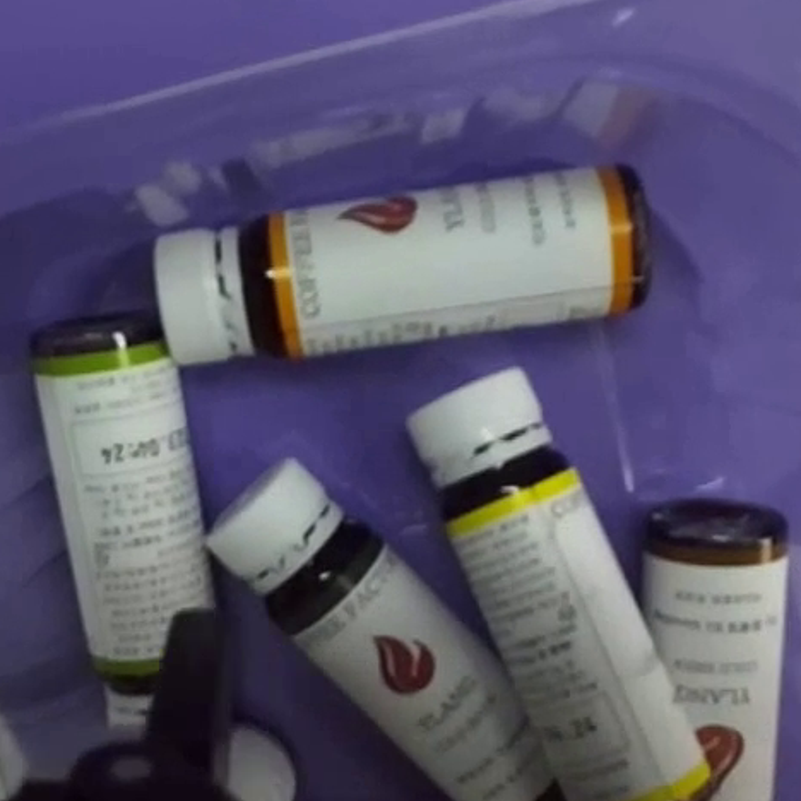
<question>If the robot picked up the green-banded bottle at <124, 490>, would it need to carry it left or right to reach the orange-banded bottle at <457, 259>?</question>
<answer>Right.</answer>
<question>Is the gripper opening of 0.053 m too narrow to fit around the orange-banded bottle at <457, 259>? Reply YES or NO.</question>
<answer>NO.</answer>
<question>Across the image, toward the orange-banded bottle at <457, 259>, which way does the yellow-banded bottle at <579, 646> need to go? Left or right?</question>
<answer>Left.</answer>
<question>With respect to the picture, does the green-banded bottle at <124, 490> head down or up to reach the yellow-banded bottle at <579, 646>?</question>
<answer>Down.</answer>
<question>is the green-banded bottle at <124, 490> down or up from the orange-banded bottle at <457, 259> in the photo? one word answer</question>
<answer>Down.</answer>
